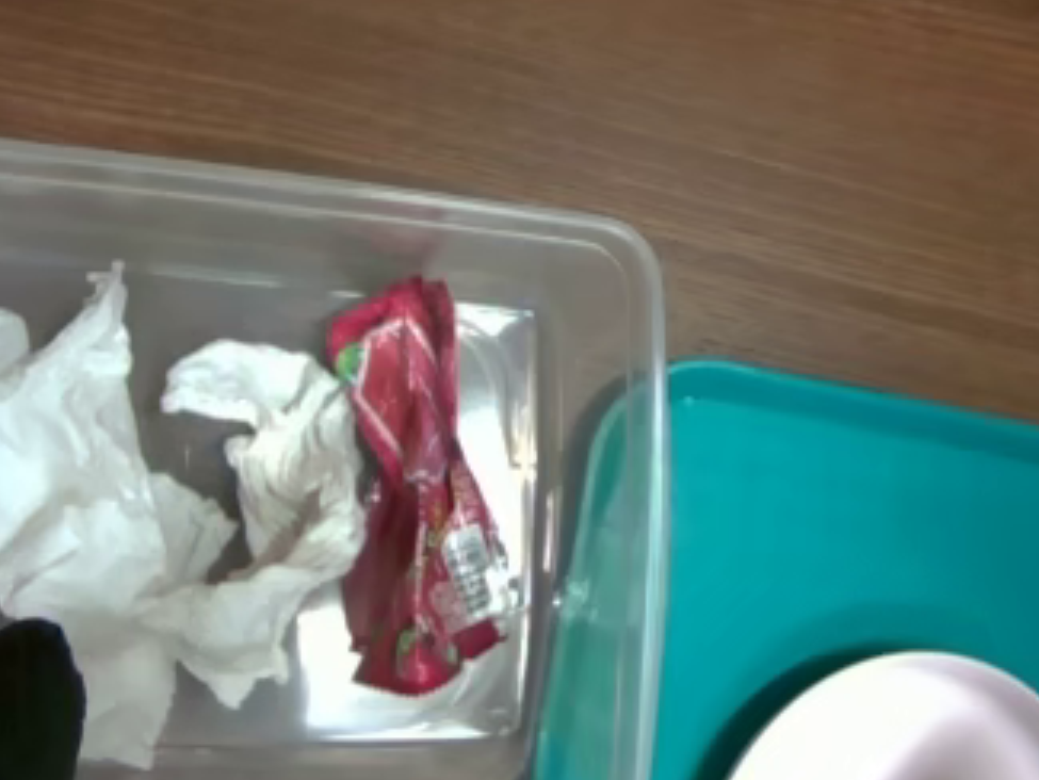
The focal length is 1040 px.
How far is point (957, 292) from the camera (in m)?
0.47
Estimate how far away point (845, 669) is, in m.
0.41
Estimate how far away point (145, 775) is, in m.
0.34
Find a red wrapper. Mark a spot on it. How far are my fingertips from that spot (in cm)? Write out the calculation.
Where the fingertips would meet: pixel (571, 680), depth ≈ 9.5 cm
Red wrapper: pixel (429, 580), depth ≈ 34.4 cm
Ahead = object depth - fingertip depth = 34.4 - 9.5 = 24.9 cm
Right of the fingertips ≈ -4.9 cm
Down from the fingertips ≈ 5.5 cm
Distance = √(ahead² + right² + down²) = √(24.9² + (-4.9)² + 5.5²) = 26.0 cm
